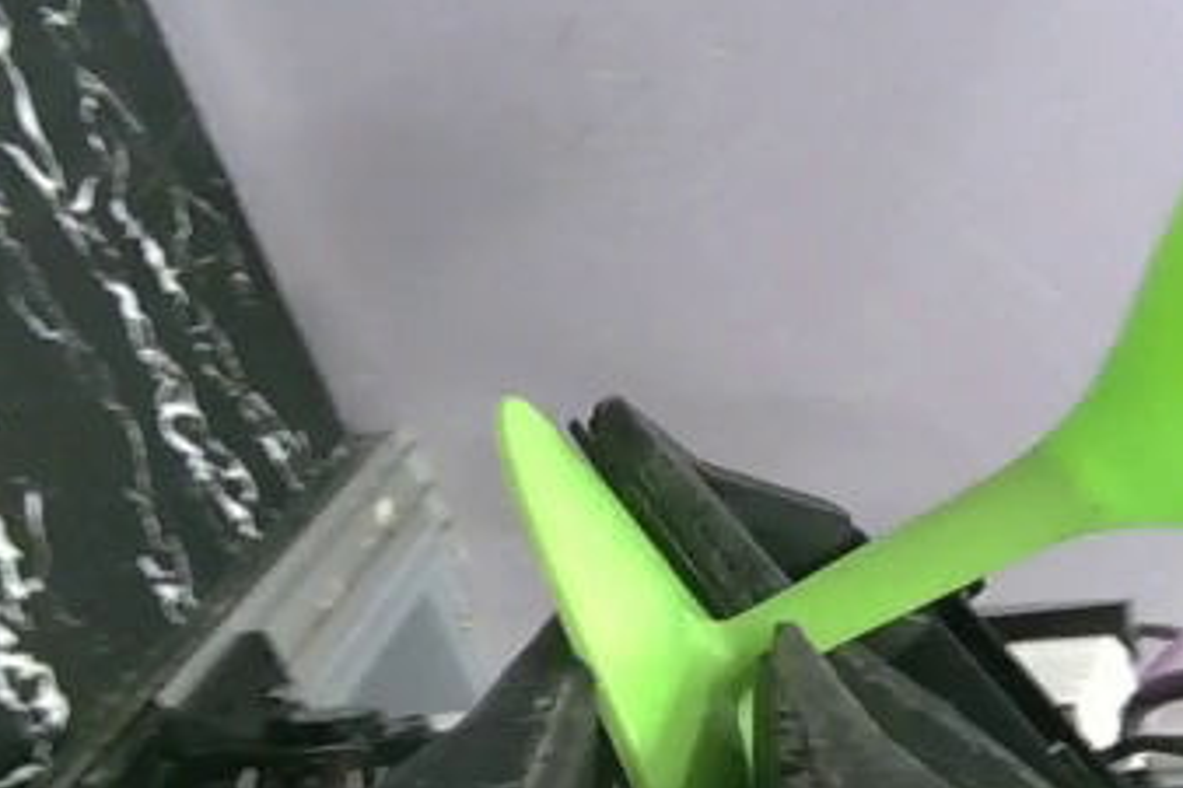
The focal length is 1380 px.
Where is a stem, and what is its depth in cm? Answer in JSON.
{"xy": [1023, 509], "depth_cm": 13.7}
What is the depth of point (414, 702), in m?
0.820
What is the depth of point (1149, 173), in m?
0.653
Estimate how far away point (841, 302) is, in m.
0.724
